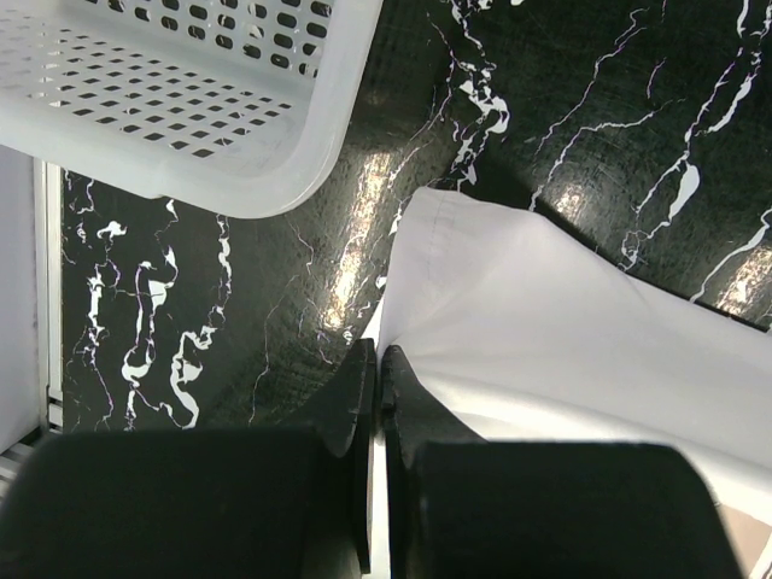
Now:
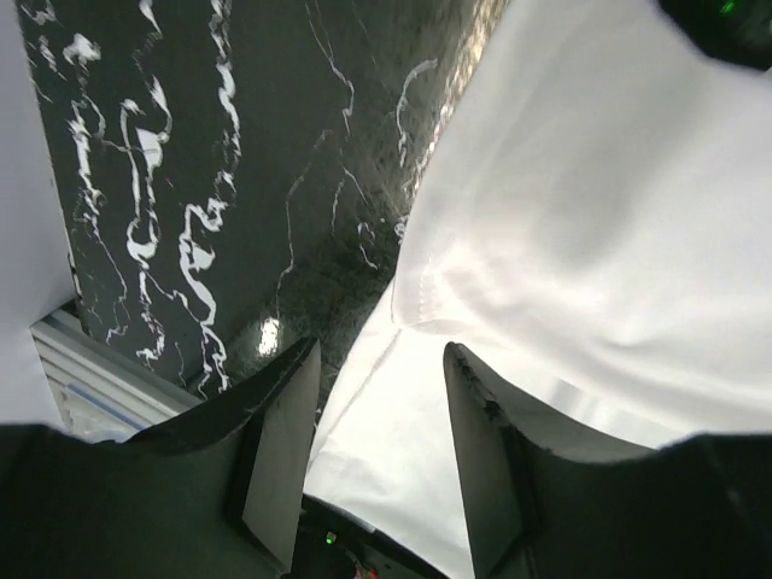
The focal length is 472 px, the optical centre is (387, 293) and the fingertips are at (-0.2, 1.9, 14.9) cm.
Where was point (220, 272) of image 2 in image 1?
[205, 381]
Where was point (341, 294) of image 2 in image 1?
[306, 387]
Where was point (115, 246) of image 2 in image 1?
[109, 371]
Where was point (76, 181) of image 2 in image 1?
[84, 321]
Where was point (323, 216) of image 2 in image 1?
[292, 331]
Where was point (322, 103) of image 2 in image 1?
[292, 258]
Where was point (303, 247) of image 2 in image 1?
[276, 355]
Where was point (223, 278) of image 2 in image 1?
[208, 385]
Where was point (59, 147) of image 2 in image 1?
[73, 296]
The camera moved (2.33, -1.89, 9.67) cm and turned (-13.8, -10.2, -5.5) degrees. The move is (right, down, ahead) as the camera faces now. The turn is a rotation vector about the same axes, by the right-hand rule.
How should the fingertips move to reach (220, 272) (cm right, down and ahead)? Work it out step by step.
Match in image 1: (205, 381)
Lens distortion: small
Without the rotation = (205, 381) rotated by (13.8, 10.2, 5.5) degrees = (296, 252)
Shift in x = 296 - 220 = 76 px
Pixels from centre = 296 - 387 = -91 px
Depth = (focal length * move right - pixels from centre * move ahead) / shift = (472 * 2.33 - (-91) * 9.67) / 76 = (1099.76 - (-879.97)) / 76 = 1979.73 / 76 = 26.0 cm
Right of the camera = (x - centre x) * depth / focal length = (220 - 387) * 26.0 / 472 = -9.2 cm
Down from the camera = (y - centre y) * depth / focal length = (272 - 293) * 26.0 / 472 = -1.2 cm
From the fingertips = (right, down, depth) - fingertips = (-9.2, -1.2, 26.0) - (-0.2, 1.9, 14.9) = (-9.0, -3.1, 11.1) cm
Between the fingers? no
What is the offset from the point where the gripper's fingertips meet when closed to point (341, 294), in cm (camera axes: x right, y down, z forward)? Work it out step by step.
Match in image 1: (306, 387)
Lens distortion: small
Without the rotation = (306, 387) rotated by (13.8, 10.2, 5.5) degrees = (389, 268)
Shift in x = 389 - 341 = 48 px
Pixels from centre = 389 - 387 = 2 px
Depth = (focal length * move right - pixels from centre * move ahead) / shift = (472 * 2.33 - 2 * 9.67) / 48 = (1099.76 - 19.34) / 48 = 1080.42 / 48 = 22.5 cm
Right of the camera = (x - centre x) * depth / focal length = (341 - 387) * 22.5 / 472 = -2.2 cm
Down from the camera = (y - centre y) * depth / focal length = (294 - 293) * 22.5 / 472 = 0.0 cm
From the fingertips = (right, down, depth) - fingertips = (-2.2, 0.0, 22.5) - (-0.2, 1.9, 14.9) = (-2.0, -1.9, 7.6) cm
Between the fingers? no
